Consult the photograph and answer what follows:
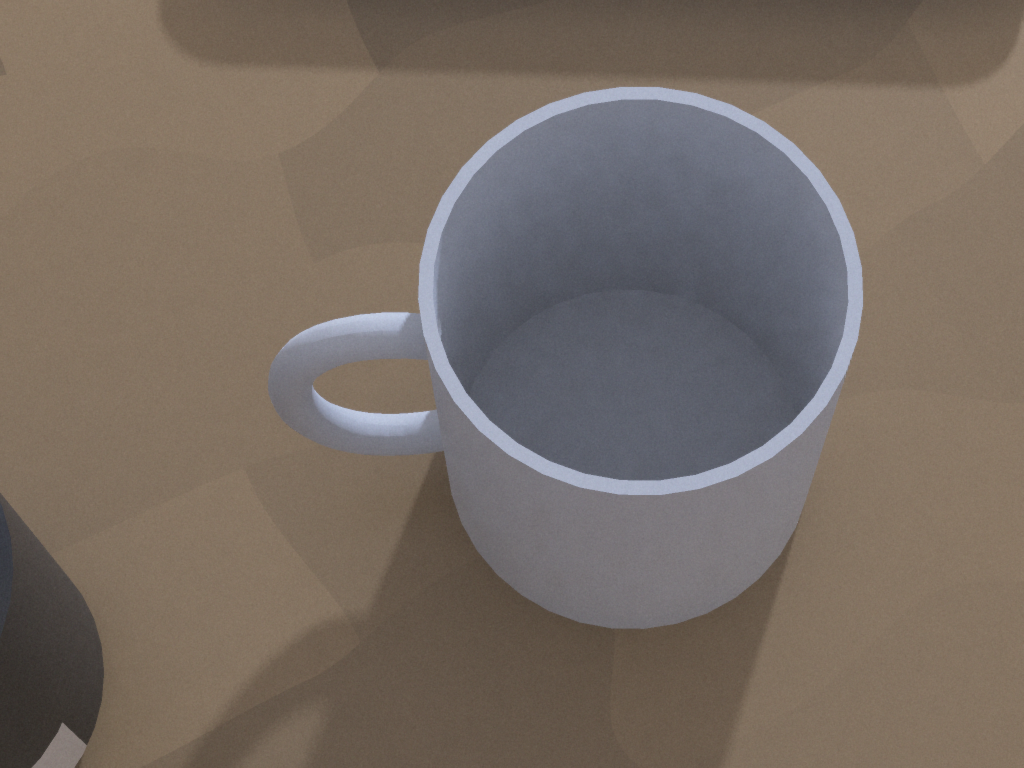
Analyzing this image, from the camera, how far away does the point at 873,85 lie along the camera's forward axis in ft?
1.89

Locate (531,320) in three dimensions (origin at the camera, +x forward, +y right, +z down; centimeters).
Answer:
(55.1, 0.5, -1.6)

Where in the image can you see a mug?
[616,352]

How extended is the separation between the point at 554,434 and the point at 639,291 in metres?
0.04

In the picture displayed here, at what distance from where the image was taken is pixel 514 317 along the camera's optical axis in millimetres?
543

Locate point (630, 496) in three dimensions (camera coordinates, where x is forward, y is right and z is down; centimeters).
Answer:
(42.9, 2.3, 2.2)

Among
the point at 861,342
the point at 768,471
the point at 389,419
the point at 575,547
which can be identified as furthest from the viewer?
the point at 861,342

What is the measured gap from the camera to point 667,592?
49.8cm

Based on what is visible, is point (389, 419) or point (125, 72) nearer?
point (389, 419)

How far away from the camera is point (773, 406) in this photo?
0.54 metres

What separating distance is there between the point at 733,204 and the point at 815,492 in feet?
0.28

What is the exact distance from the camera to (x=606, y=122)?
467mm

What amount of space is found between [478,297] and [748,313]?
0.236 ft

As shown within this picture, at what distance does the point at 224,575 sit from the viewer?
1.752 ft

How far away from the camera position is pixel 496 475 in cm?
45.2

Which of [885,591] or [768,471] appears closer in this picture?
[768,471]

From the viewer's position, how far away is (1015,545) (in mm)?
531

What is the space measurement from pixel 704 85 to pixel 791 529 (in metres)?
0.13
